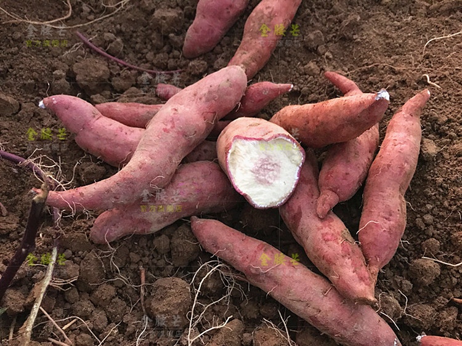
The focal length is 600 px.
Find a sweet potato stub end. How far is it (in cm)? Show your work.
Pixel: (265, 169)
Opposite edges: (228, 168), (299, 170)
Span in pixels = √((299 - 228)² + (170 - 168)²) = 71 px
Real span ≈ 5.8 cm
Depth = focal length × real span / span in pixels = 600 × 5.8 / 71 = 49.0 cm
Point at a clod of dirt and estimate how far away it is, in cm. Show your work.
Pixel: (170, 302)
Opposite edges: (169, 277), (172, 329)
Span in pixels = √((172 - 169)² + (329 - 277)²) = 52 px
Real span ≈ 4.2 cm
Depth = focal length × real span / span in pixels = 600 × 4.2 / 52 = 48.5 cm
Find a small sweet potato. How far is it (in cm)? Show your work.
Pixel: (162, 142)
Opposite edges: (68, 209), (243, 74)
Span in pixels = √((243 - 68)² + (209 - 74)²) = 221 px
Real span ≈ 18.8 cm
Depth = focal length × real span / span in pixels = 600 × 18.8 / 221 = 51.0 cm
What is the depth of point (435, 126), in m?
0.54
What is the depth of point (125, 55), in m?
0.61
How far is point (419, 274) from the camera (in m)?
0.50
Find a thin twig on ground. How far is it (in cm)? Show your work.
Pixel: (121, 61)
Opposite edges: (75, 32), (177, 72)
Span in pixels = √((177 - 75)² + (72 - 32)²) = 110 px
Real span ≈ 11.0 cm
Depth = focal length × real span / span in pixels = 600 × 11.0 / 110 = 60.0 cm
